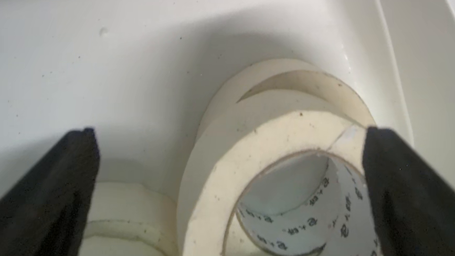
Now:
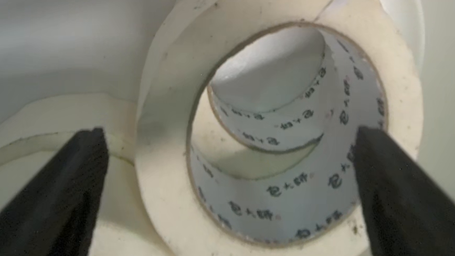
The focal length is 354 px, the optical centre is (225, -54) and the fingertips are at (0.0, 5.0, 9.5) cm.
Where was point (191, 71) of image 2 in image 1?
[233, 184]
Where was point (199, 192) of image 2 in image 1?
out of view
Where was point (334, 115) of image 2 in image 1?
[335, 227]
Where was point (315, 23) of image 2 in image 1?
[328, 152]
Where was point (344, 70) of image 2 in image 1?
[346, 187]
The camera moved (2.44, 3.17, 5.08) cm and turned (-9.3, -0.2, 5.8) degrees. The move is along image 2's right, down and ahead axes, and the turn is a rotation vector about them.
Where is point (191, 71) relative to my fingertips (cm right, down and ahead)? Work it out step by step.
Same point in image 1: (233, 184)
Lens distortion: small
Corrected for the turn = (233, 184) rotated by (9.3, 0.2, -5.8) degrees = (253, 106)
Disparity in x = 253 − 191 = 62 px
Pixels from centre = 253 − 225 = 28 px
Depth = (focal length × move right − pixels from centre × move ahead) ÷ disparity = (354 × 2.44 − 28 × 5.08) ÷ 62 = (863.76 − 142.24) ÷ 62 = 721.52 ÷ 62 = 11.6 cm
Right of the camera ≈ -1.1 cm
Down from the camera ≈ 3.8 cm
Offset = (right, down, depth) − fingertips = (-1.1, 3.8, 11.6) − (0.0, 5.0, 9.5) = (-1.1, -1.2, 2.1) cm
Would the fingertips close on that exact spot? no
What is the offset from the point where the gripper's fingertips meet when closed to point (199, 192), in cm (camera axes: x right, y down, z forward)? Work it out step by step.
Same point in image 1: out of view, so can't triangulate
Depth by eye ≈ 13.2 cm
Right of the camera ≈ -1.0 cm
Down from the camera ≈ 8.6 cm
Offset = (right, down, depth) − fingertips = (-1.0, 8.6, 13.2) − (0.0, 5.0, 9.5) = (-1.0, 3.6, 3.7) cm
Would the fingertips close on that exact spot? no
